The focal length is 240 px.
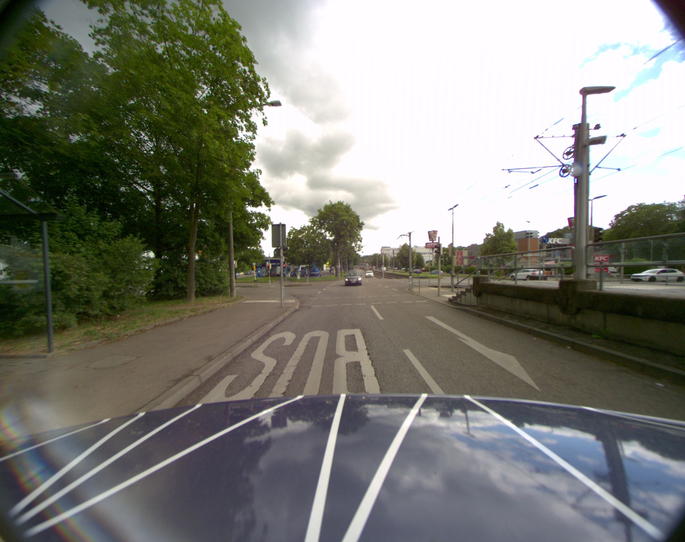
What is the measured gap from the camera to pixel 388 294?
1606 centimetres

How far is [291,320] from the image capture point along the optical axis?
873 centimetres

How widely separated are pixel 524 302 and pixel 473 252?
224ft

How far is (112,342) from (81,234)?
13.1ft

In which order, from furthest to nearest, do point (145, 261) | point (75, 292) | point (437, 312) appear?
1. point (437, 312)
2. point (145, 261)
3. point (75, 292)

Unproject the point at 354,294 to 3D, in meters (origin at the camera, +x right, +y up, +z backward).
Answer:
(0.70, -1.44, -16.31)

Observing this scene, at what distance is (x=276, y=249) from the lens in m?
10.3

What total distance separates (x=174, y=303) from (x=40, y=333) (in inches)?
283

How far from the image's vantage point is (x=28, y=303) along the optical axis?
473cm

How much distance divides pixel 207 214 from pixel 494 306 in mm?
11903

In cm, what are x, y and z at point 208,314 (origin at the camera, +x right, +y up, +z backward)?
(-500, -151, -889)

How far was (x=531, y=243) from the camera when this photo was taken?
49276 mm

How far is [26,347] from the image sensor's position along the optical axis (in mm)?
4697

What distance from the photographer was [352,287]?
24155mm

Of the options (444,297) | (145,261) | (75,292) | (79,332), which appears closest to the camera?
(75,292)

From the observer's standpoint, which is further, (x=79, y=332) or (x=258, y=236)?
(x=258, y=236)

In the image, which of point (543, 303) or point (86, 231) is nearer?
point (543, 303)

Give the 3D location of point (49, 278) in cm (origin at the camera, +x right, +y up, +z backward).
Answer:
(-629, -10, -514)

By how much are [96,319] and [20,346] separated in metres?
1.27

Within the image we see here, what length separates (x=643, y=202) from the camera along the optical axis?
7499 cm

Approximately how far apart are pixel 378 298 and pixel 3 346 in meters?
12.7

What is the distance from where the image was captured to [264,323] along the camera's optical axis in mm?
7686

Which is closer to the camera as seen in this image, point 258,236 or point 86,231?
point 86,231
